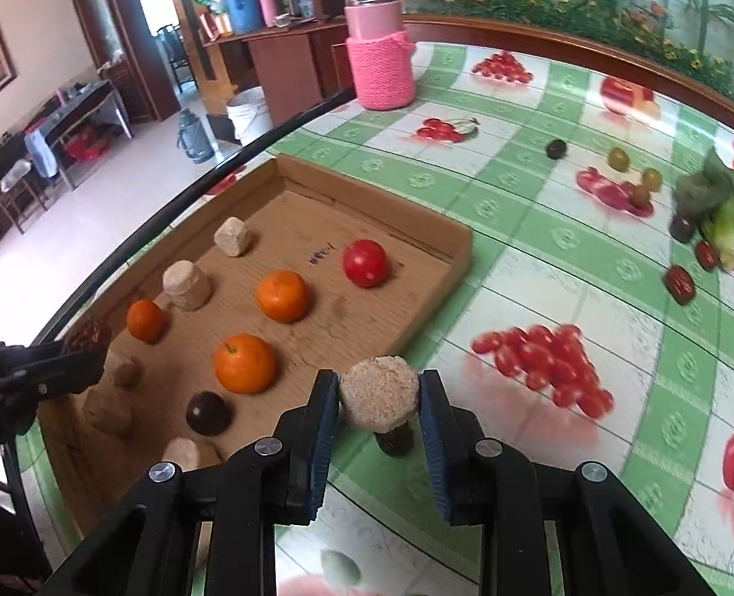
more distant of the date at (x=88, y=337) / the pink knit-covered jar at (x=379, y=56):
The pink knit-covered jar
real distance the date at (x=88, y=337) to the pink knit-covered jar at (x=379, y=56):
40 cm
closest to lens, point (x=468, y=130) or the pale round cake at (x=378, y=392):
The pale round cake at (x=378, y=392)
point (x=385, y=574) to the pale round cake at (x=378, y=392) dist:
11 cm
point (x=385, y=574) z-depth:
13 cm
point (x=176, y=394) camera range:
20 cm
measured distance point (x=245, y=135) to point (x=276, y=394):
189 cm
distance camera to point (x=103, y=217):
186 cm
